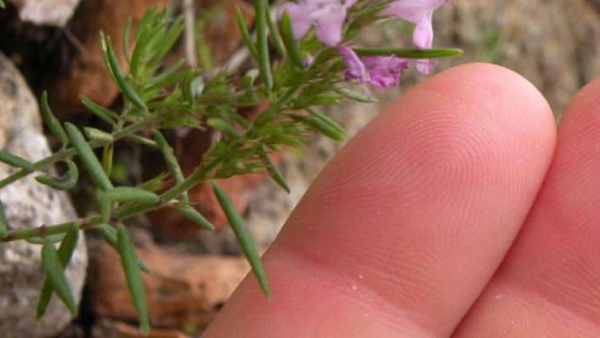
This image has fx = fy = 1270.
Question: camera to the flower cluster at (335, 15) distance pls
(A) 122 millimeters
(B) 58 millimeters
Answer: (A) 122 millimeters

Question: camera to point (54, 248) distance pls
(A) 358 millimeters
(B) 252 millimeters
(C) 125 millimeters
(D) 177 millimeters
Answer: (C) 125 millimeters

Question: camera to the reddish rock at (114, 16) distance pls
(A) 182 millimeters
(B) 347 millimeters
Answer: (A) 182 millimeters

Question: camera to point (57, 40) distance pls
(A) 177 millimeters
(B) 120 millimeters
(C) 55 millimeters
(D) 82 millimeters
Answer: (A) 177 millimeters

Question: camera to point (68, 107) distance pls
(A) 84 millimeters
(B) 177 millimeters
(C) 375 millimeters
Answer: (B) 177 millimeters

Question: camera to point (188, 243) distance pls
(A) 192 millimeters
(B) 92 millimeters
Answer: (A) 192 millimeters

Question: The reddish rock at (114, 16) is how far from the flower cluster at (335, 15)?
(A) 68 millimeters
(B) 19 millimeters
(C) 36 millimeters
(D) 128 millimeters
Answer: (A) 68 millimeters

